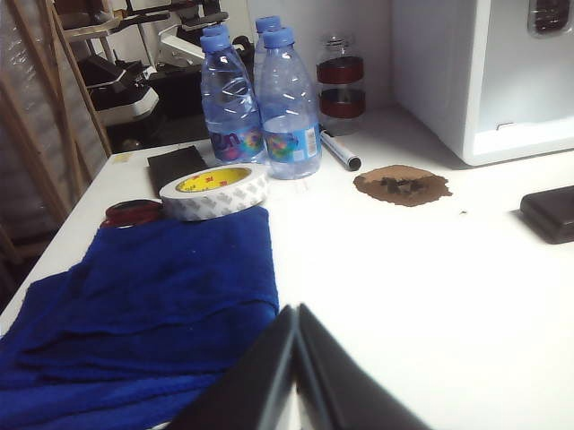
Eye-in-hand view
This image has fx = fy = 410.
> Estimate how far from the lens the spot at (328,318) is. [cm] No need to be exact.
Looks like 30 cm.
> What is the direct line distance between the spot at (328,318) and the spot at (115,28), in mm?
Just about 2834 mm.
